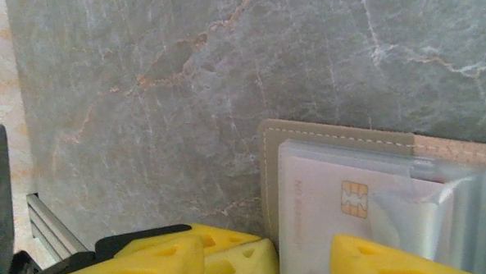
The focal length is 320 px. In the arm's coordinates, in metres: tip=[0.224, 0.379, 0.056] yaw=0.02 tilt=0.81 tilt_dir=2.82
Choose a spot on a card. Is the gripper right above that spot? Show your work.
Card: at (328, 213)
Going straight down, the gripper lands at: (319, 218)
Gap right in the image ≈ 0.003 m
Gap up in the image ≈ 0.003 m
Image right, in the arm's axes = (cos(yaw), sin(yaw)) = (cos(0.02), sin(0.02)) = (1.000, 0.020)
Image up, in the arm's axes = (-sin(yaw), cos(yaw)) = (-0.020, 1.000)
Move = gap right × image right + gap up × image up = 0.003 × (1.000, 0.020) + 0.003 × (-0.020, 1.000) = (0.003, 0.003) m
Target = tip + move = (0.224, 0.379) + (0.003, 0.003) = (0.227, 0.382) m
Length of the move = √(0.003² + 0.003²) = 0.004 m
Lined up (within 0.02 m)? 0.004 < 0.02, so yes
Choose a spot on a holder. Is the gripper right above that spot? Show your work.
Holder: at (344, 138)
Going straight down, the gripper lands at: (319, 218)
Gap right in the image ≈ 0.003 m
Gap up in the image ≈ 0.028 m
Image right, in the arm's axes = (cos(yaw), sin(yaw)) = (cos(0.02), sin(0.02)) = (1.000, 0.020)
Image up, in the arm's axes = (-sin(yaw), cos(yaw)) = (-0.020, 1.000)
Move = gap right × image right + gap up × image up = 0.003 × (1.000, 0.020) + 0.028 × (-0.020, 1.000) = (0.002, 0.028) m
Target = tip + move = (0.224, 0.379) + (0.002, 0.028) = (0.226, 0.407) m
Length of the move = √(0.002² + 0.028²) = 0.028 m
Lined up (within 0.02 m)? 0.028 ≥ 0.02, so no
